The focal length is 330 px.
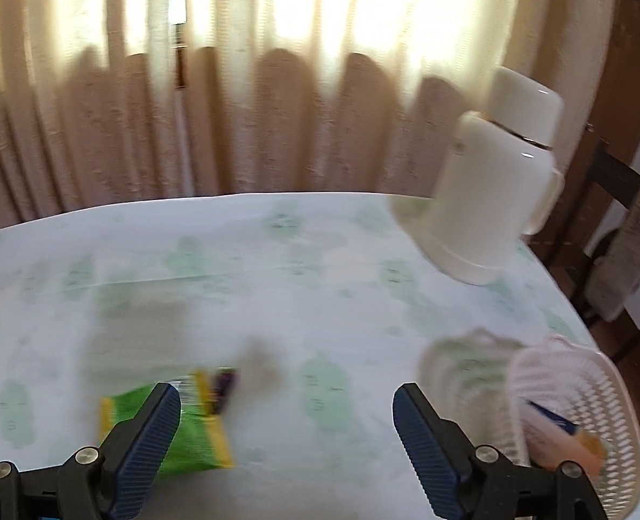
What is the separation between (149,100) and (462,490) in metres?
0.811

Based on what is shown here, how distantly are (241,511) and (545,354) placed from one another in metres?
0.263

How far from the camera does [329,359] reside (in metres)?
0.272

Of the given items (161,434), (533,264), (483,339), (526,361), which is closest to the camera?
(161,434)

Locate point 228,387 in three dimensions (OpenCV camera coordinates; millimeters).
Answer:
(-70, 99, 236)

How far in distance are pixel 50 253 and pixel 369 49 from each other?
82.4cm

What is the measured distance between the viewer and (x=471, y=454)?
2.76 inches

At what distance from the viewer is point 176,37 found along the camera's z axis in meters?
0.563

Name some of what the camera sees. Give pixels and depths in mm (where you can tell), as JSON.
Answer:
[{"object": "desk", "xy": [234, 278], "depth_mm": 324}, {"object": "green snack packet", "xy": [176, 431]}]

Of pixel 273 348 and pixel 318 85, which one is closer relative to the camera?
pixel 273 348

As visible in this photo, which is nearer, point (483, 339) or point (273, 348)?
point (273, 348)

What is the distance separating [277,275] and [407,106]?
671mm

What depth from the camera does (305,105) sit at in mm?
784

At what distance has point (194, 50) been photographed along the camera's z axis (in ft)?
1.977

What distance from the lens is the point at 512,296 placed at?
37.5cm

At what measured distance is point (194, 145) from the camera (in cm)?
78.2

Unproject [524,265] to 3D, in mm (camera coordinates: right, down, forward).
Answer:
(309, -1, 432)

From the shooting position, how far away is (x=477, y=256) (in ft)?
1.173
